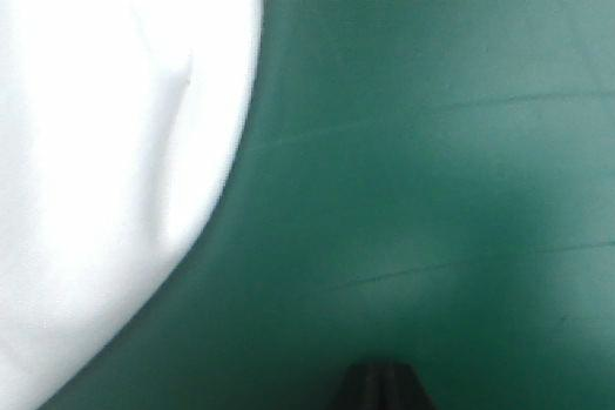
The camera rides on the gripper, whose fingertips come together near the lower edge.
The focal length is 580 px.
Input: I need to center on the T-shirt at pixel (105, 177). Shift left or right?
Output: From what I can see, left.
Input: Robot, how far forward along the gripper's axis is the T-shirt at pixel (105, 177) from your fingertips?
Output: 1.2 cm in the pointing direction.
